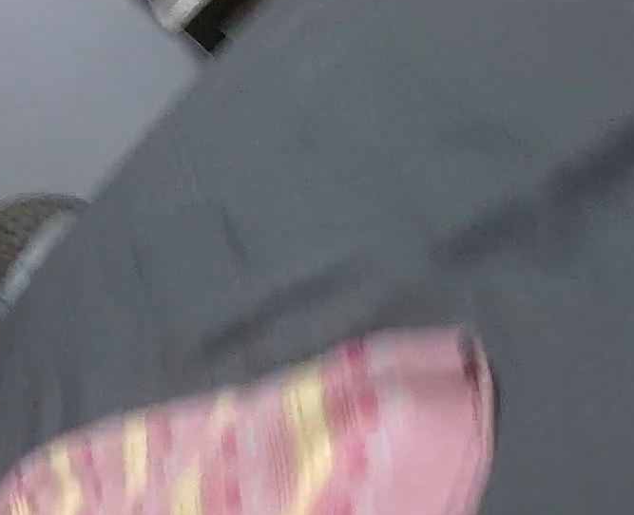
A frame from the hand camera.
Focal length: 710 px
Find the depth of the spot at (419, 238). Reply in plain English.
The spot at (419, 238) sits 22.1 cm from the camera.
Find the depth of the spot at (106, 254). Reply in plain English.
The spot at (106, 254) sits 41.1 cm from the camera.
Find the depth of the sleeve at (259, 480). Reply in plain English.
The sleeve at (259, 480) sits 19.5 cm from the camera.
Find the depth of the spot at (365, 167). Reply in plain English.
The spot at (365, 167) sits 26.7 cm from the camera.
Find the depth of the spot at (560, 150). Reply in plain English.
The spot at (560, 150) sits 19.9 cm from the camera.
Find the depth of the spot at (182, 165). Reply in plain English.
The spot at (182, 165) sits 40.2 cm from the camera.
